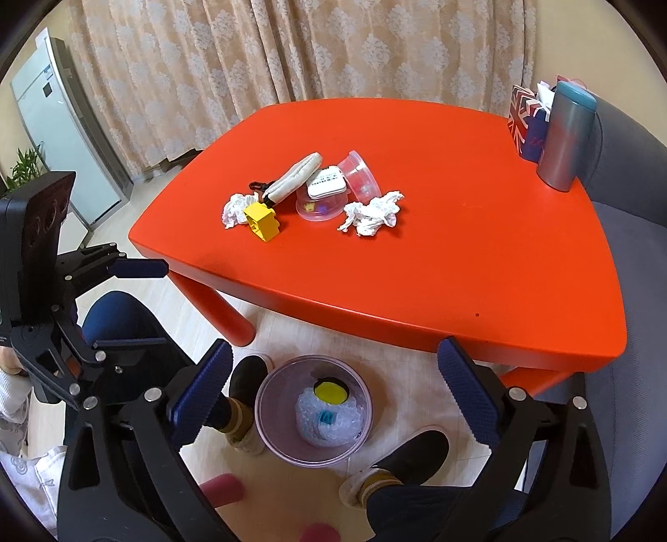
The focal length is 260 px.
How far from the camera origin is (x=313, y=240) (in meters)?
0.259

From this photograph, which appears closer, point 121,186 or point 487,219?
point 487,219

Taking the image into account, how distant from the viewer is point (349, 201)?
28.7cm

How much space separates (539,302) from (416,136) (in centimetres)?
31.6

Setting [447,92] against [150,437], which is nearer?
[150,437]

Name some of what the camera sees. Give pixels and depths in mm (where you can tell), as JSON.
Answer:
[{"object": "patterned beige curtain", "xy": [292, 50]}, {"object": "green plant", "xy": [23, 167]}, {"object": "tall white appliance", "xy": [54, 138]}, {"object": "pale wood-look floor", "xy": [292, 334], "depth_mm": 716}]

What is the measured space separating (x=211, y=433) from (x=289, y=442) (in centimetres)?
27.7

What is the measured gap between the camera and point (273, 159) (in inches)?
14.99

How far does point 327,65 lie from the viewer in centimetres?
91.8

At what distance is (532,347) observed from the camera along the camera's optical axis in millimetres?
156

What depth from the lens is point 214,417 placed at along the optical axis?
1.300 feet

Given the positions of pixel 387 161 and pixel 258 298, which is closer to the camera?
pixel 258 298

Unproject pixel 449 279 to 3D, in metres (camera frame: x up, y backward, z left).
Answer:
(-0.008, -0.208, -0.101)

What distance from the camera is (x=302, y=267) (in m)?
0.241

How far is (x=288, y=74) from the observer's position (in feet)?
3.234

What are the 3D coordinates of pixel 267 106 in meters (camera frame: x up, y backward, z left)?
(0.454, -0.593, 0.182)

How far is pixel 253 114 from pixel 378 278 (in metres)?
0.604

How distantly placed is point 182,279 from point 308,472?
1.746ft
